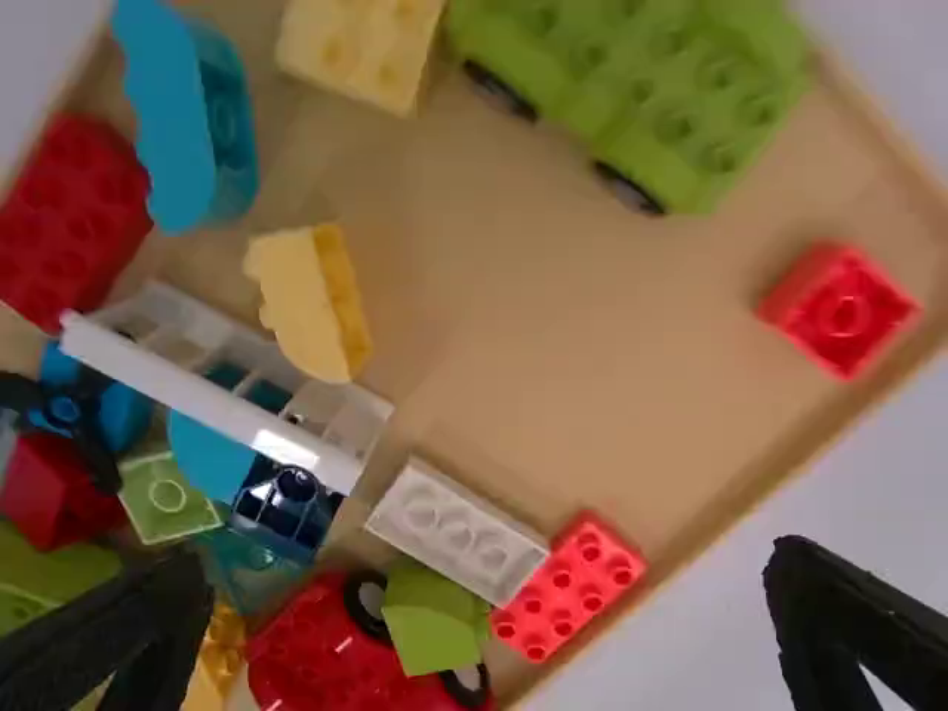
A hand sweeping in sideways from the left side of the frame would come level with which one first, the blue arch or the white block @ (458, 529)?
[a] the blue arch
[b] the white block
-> [a] the blue arch
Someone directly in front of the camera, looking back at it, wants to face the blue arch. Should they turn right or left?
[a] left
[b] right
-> [b] right
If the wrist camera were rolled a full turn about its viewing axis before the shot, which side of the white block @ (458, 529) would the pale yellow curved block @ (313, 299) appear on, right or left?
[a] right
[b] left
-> [b] left
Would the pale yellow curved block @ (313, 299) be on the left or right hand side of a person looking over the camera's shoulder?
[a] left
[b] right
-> [a] left
